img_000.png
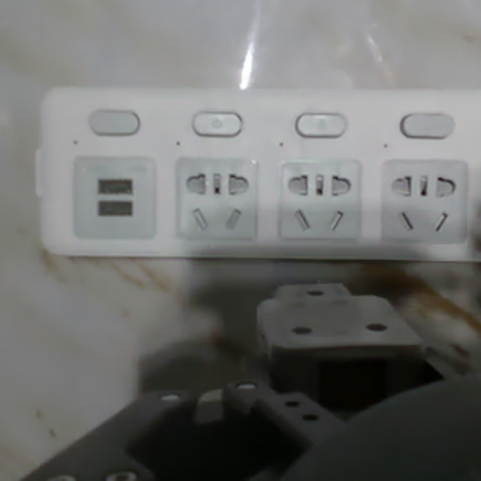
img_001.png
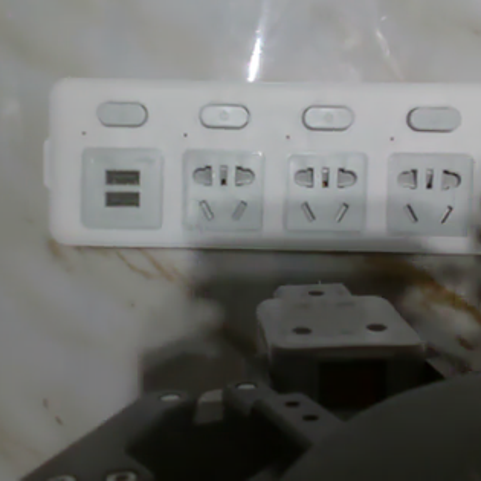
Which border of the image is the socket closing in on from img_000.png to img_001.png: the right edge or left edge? Left edge.
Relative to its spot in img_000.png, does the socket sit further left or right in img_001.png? Left.
